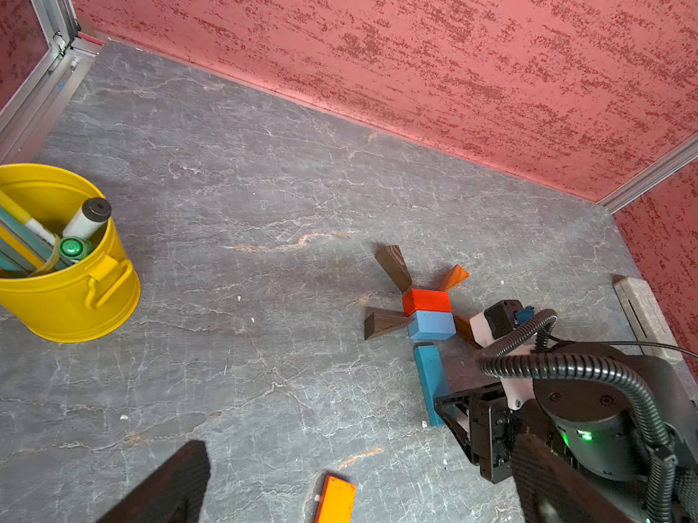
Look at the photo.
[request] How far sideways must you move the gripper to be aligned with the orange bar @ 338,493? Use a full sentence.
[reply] Relative to the jaws, the side-to-side position of the orange bar @ 338,493 is 2.2 cm left.
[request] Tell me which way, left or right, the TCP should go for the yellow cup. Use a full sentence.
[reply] Measured against the claw, the yellow cup lies left.
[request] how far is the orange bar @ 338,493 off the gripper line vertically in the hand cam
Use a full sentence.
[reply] Viewed through the wrist-mounted camera, the orange bar @ 338,493 is displaced vertically from the gripper's boresight by 21.8 cm down.
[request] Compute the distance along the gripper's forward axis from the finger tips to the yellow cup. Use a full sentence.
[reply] The axial distance from the jaws to the yellow cup is 14.0 cm.
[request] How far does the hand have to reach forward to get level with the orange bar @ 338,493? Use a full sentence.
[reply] The along-axis distance from the fingertips to the orange bar @ 338,493 works out to 11.4 cm.
